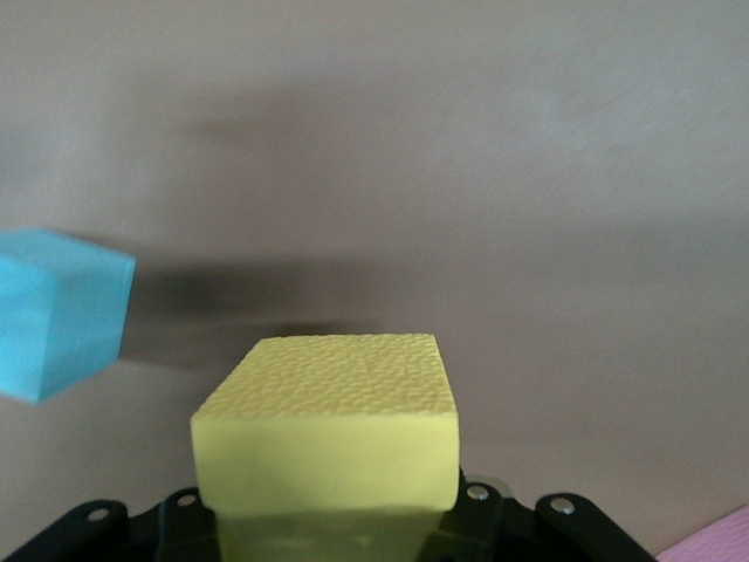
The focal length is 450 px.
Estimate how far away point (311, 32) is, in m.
0.217
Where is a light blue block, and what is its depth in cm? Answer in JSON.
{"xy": [63, 283], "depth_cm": 17.8}
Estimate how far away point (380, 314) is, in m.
0.239
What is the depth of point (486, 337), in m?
0.237
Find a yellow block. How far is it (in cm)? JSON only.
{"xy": [323, 422], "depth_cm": 10.1}
